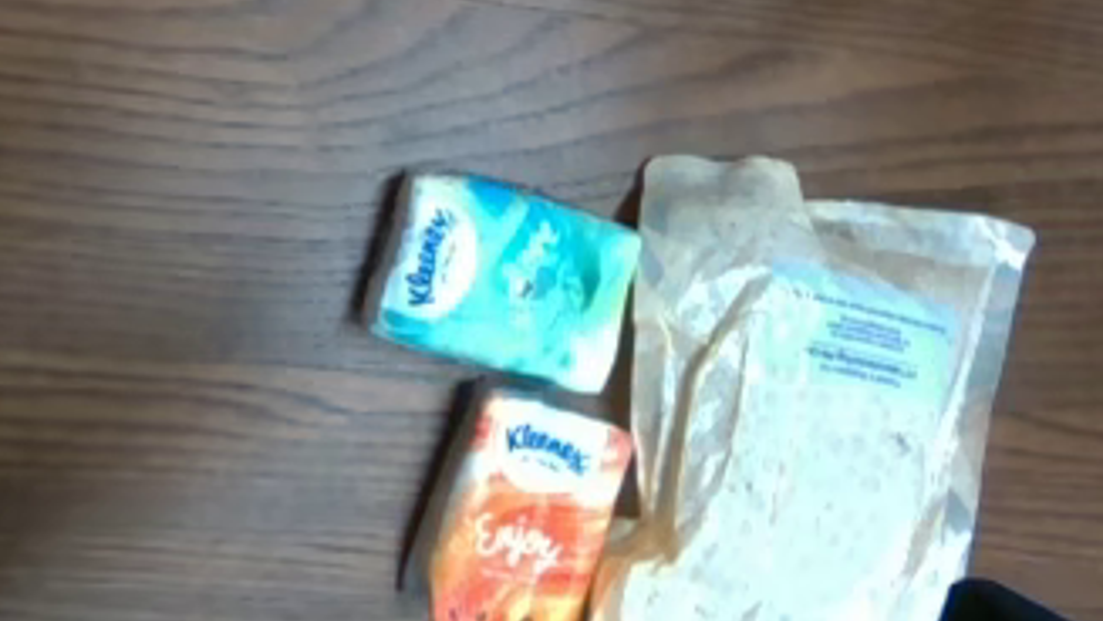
> how wide the teal pack at (511,268) is?
about 2.0 in
> What length does the teal pack at (511,268) have?
about 2.9 in
> Tell me how far it is between the teal pack at (511,268) and the orange pack at (541,460).
about 2.3 in
